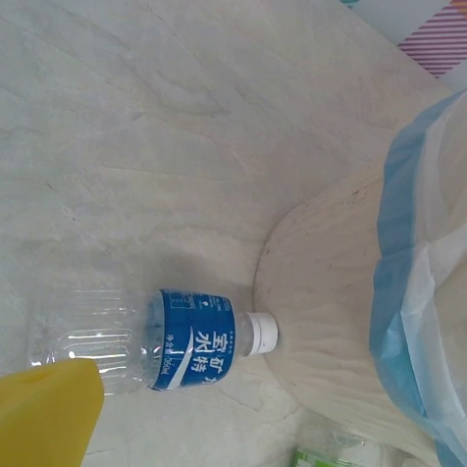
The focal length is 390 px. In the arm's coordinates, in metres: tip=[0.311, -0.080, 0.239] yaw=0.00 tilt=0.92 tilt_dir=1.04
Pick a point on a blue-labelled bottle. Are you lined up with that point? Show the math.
Blue-labelled bottle: pixel (192, 340)
Going straight down, the gripper lands at: (117, 363)
Offset right in the picture ≈ 0.031 m
Offset up in the picture ≈ 0.014 m
Picture right, in the arm's axes = (cos(yaw), sin(yaw)) = (cos(0.00), sin(0.00)) = (1.000, 0.000)
Picture up, in the arm's axes = (-sin(yaw), cos(yaw)) = (0.000, 1.000)
Move = offset right · picture right + offset up · picture up = 0.031 · (1.000, 0.000) + 0.014 · (0.000, 1.000) = (0.031, 0.014) m
Goal = tip + move = (0.311, -0.080) + (0.031, 0.014) = (0.342, -0.066) m
Distance to move = √(0.031² + 0.014²) = 0.034 m
Lined up (within 0.02 m)? 0.034 ≥ 0.02, so no
